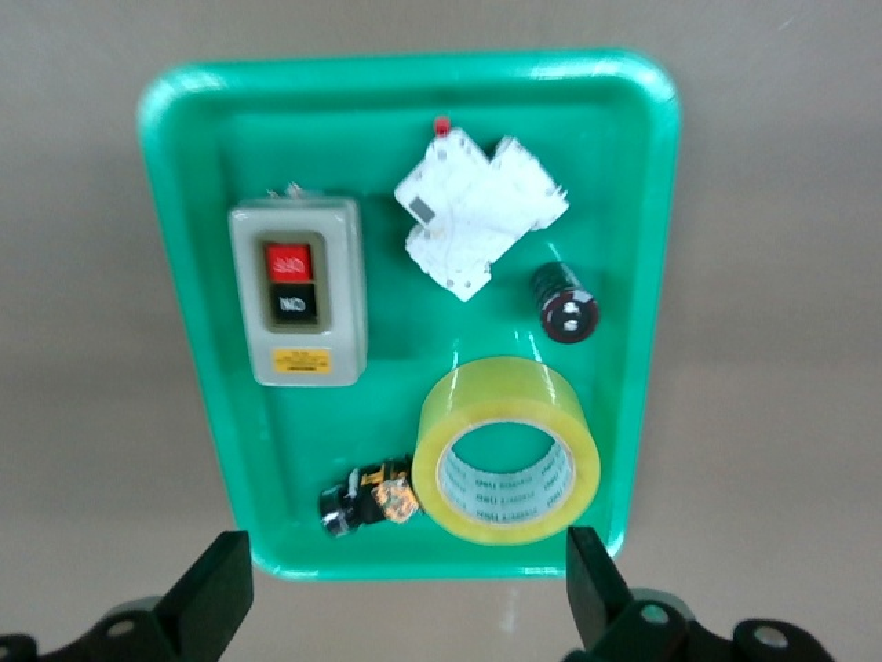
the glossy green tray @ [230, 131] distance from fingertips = 9 in
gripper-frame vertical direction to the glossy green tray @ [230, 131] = Up
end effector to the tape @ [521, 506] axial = 7 in
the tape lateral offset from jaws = Right 2 in
